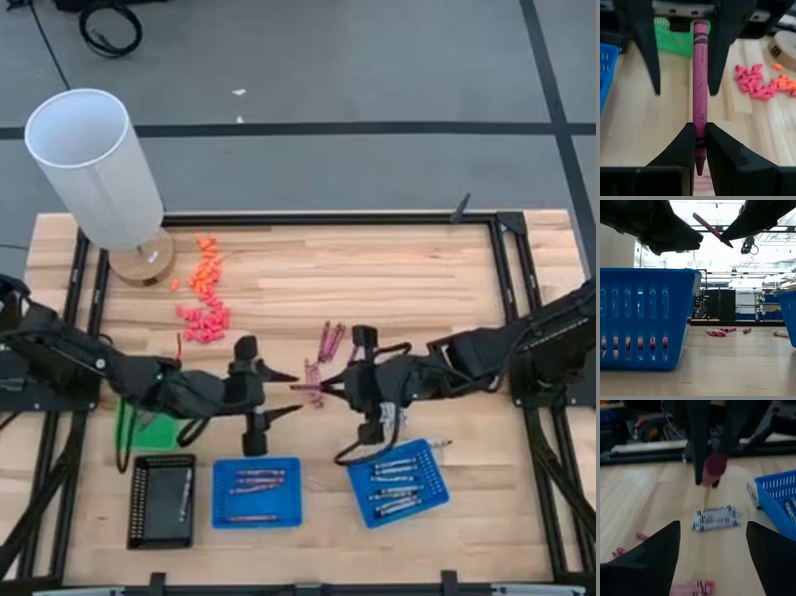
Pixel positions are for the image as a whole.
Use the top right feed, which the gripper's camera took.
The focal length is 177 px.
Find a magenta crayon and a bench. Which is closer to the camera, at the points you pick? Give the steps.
Magenta crayon: pixel (700, 88), depth ≈ 9.8 cm
Bench: pixel (643, 116), depth ≈ 29.4 cm
Depths: 9.8 < 29.4
Answer: magenta crayon
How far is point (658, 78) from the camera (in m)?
0.130
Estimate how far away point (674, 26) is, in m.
0.174
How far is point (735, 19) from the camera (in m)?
0.141
